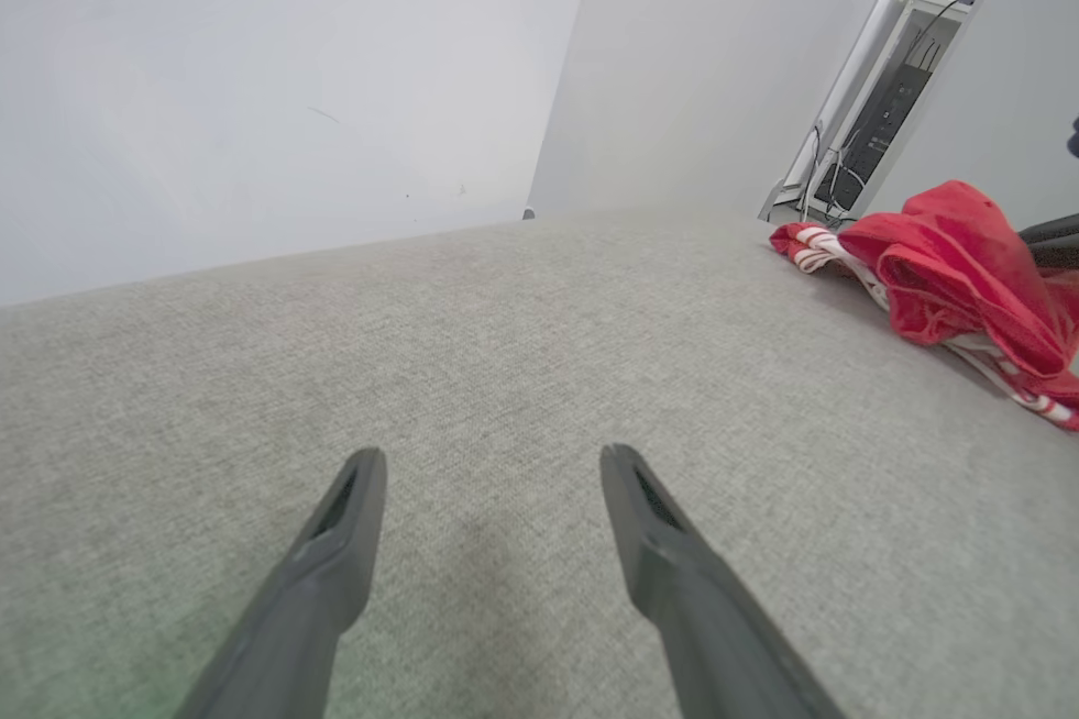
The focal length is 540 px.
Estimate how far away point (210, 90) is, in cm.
33.3
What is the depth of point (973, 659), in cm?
12.6
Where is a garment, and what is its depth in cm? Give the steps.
Position in the image: (961, 263)
Opposite edges: (924, 345), (1008, 222)
Span in pixels = √((1008 − 924)² + (345 − 222)²) = 149 px
True span ≈ 8.4 cm
Depth = focal length × true span / span in pixels = 540 × 8.4 / 149 = 30.4 cm
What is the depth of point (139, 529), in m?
0.110
